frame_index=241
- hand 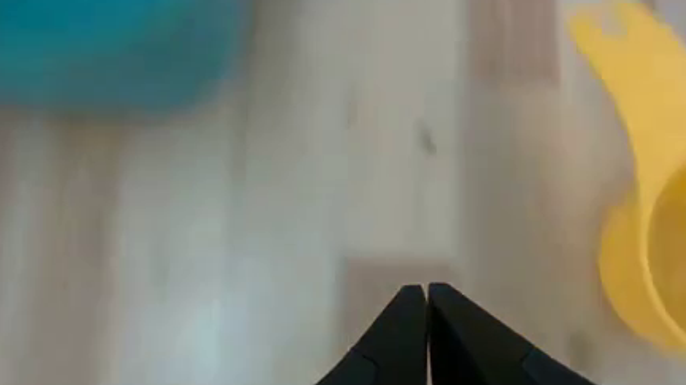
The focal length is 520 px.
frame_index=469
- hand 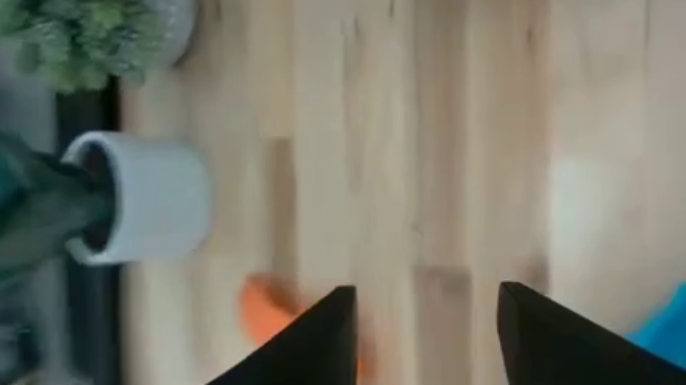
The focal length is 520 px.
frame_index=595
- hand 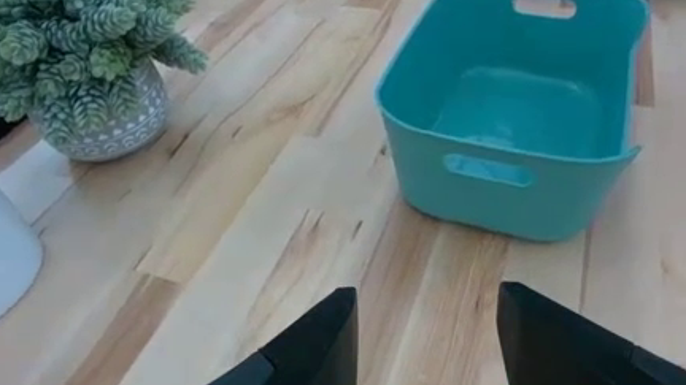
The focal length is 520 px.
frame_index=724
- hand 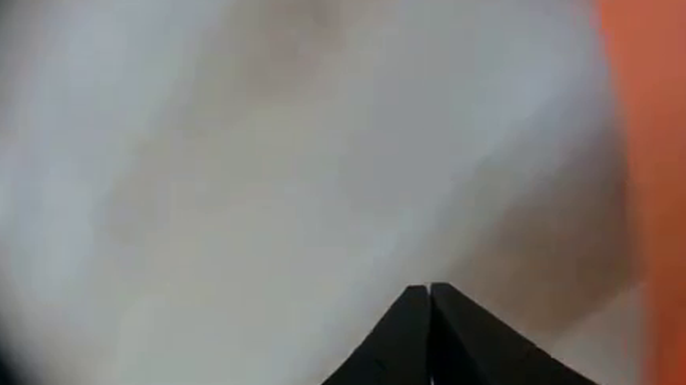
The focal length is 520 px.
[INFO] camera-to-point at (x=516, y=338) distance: 0.076 m
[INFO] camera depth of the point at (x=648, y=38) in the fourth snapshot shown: 0.106 m
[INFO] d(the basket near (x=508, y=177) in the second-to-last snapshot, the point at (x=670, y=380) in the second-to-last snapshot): 0.229 m
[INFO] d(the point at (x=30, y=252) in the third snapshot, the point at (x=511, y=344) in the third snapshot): 0.323 m
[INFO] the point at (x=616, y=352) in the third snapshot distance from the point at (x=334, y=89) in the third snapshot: 0.396 m
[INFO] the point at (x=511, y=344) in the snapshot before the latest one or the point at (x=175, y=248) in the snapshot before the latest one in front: the point at (x=511, y=344) in the snapshot before the latest one
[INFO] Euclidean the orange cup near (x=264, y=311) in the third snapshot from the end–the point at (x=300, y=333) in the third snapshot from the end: 0.291 m
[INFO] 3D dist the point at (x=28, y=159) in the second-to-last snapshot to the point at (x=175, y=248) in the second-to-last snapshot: 0.169 m
